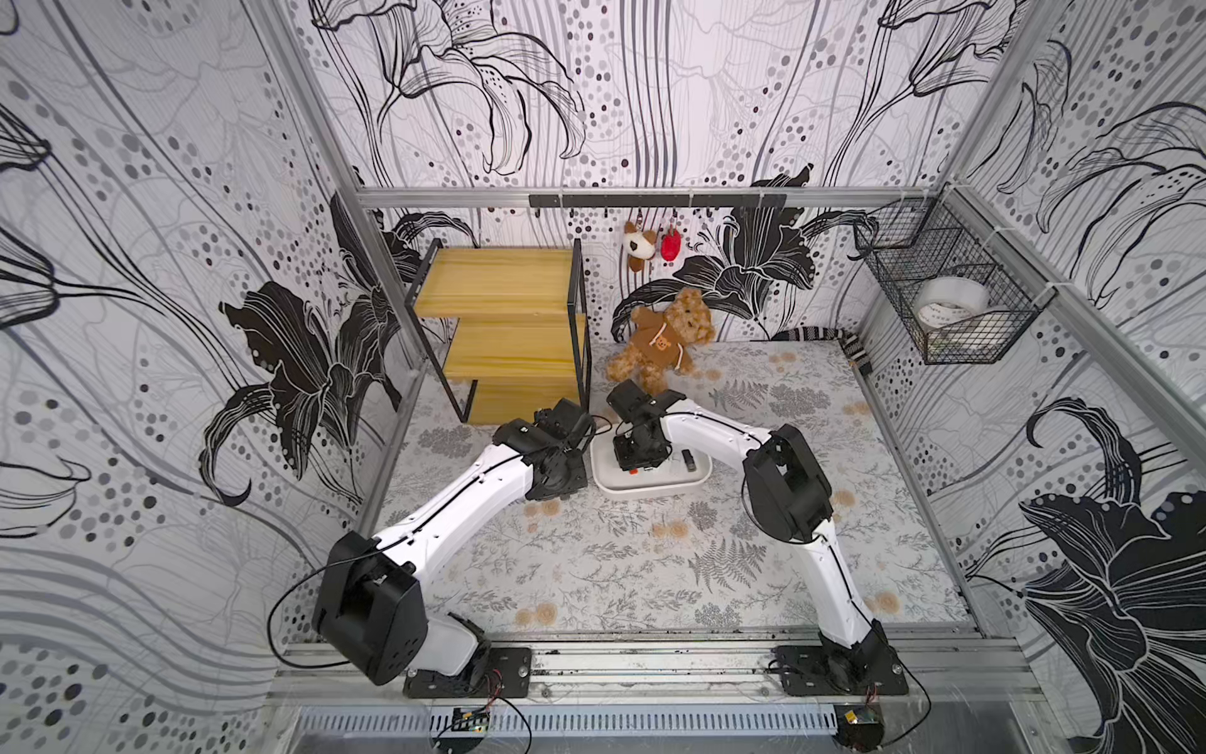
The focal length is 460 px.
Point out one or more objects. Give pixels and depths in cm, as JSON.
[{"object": "black wire basket", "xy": [964, 291], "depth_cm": 73.9}, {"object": "white tape roll", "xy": [946, 299], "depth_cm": 73.5}, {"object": "striped fabric piece", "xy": [851, 341], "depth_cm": 123.4}]
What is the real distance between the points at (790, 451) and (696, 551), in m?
0.381
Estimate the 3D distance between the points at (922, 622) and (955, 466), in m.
0.317
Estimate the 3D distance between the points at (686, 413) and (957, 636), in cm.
64.3
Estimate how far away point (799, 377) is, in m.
1.166
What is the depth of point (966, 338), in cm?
75.2
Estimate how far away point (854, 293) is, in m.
1.156
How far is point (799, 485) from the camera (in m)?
0.604
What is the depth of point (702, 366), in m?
1.189
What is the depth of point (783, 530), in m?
0.576
